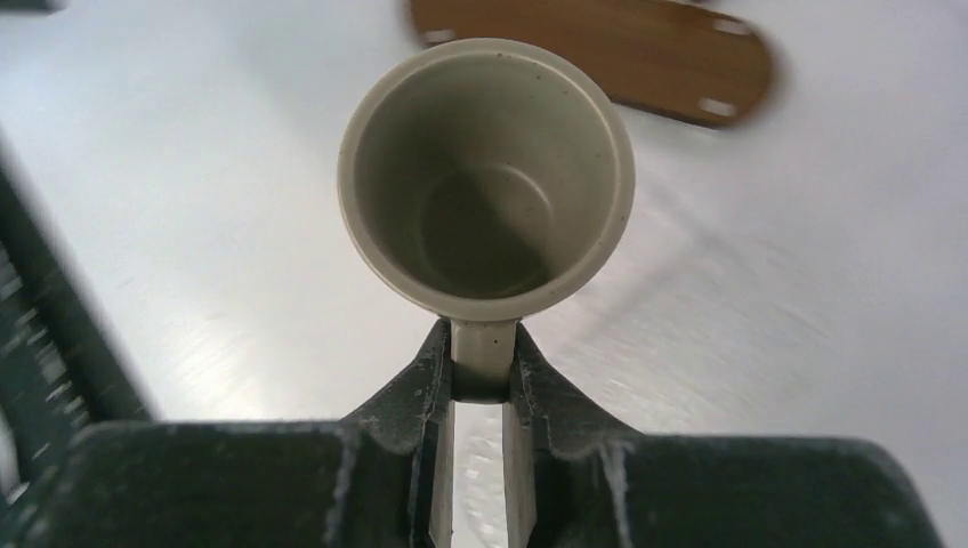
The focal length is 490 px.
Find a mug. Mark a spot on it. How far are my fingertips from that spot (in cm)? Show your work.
Where the fingertips would meet: at (482, 330), depth ≈ 14.9 cm
Mug: at (489, 166), depth ≈ 14.2 cm
Ahead = object depth - fingertip depth = 14.2 - 14.9 = -0.7 cm
Right of the fingertips ≈ 0.2 cm
Down from the fingertips ≈ -4.8 cm
Total distance = √(ahead² + right² + down²) = √((-0.7)² + 0.2² + (-4.8)²) = 4.9 cm
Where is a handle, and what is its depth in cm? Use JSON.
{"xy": [482, 339], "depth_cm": 11.6}
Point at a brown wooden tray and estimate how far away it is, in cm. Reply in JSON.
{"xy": [677, 59], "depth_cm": 37.6}
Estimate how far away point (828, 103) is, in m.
0.390
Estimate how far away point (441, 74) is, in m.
0.114
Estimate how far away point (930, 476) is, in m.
0.314
